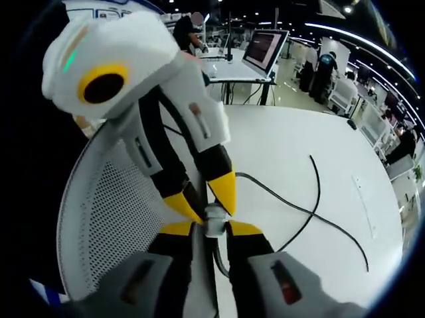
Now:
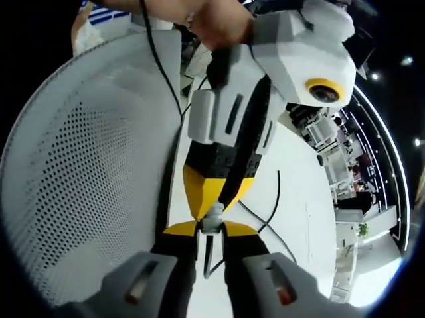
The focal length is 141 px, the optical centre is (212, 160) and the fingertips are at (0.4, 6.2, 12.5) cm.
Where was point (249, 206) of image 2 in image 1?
[290, 200]
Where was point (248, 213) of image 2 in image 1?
[290, 209]
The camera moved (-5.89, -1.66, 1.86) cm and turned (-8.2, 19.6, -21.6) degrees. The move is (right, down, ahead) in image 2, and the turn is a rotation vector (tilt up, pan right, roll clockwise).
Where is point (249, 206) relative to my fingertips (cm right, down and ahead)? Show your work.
Same point in image 1: (290, 200)
Lens distortion: too large to triangulate
Estimated depth ≈ 34.2 cm
Right of the camera ≈ 9.5 cm
Down from the camera ≈ 11.9 cm
Offset = (right, down, depth) - fingertips = (9.5, 11.9, 34.2) - (0.4, 6.2, 12.5) = (9.1, 5.7, 21.7) cm
Between the fingers? no
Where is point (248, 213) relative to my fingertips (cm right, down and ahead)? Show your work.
Same point in image 1: (290, 209)
Lens distortion: too large to triangulate
Estimated depth ≈ 32.9 cm
Right of the camera ≈ 8.9 cm
Down from the camera ≈ 13.5 cm
Offset = (right, down, depth) - fingertips = (8.9, 13.5, 32.9) - (0.4, 6.2, 12.5) = (8.5, 7.3, 20.4) cm
Between the fingers? no
